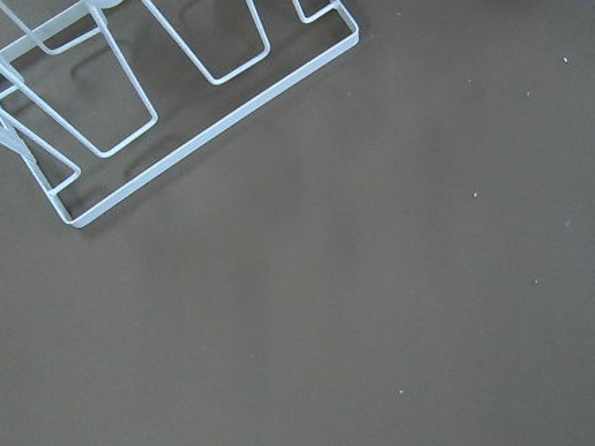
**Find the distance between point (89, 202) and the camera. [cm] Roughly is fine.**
Somewhere near 42cm.

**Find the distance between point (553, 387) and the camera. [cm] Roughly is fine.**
Somewhere near 37cm.

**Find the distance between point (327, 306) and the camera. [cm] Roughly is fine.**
Somewhere near 39cm.

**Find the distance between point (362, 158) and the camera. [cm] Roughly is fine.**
Somewhere near 41cm.

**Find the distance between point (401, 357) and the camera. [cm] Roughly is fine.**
Somewhere near 38cm.

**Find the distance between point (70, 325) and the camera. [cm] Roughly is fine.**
Somewhere near 40cm.

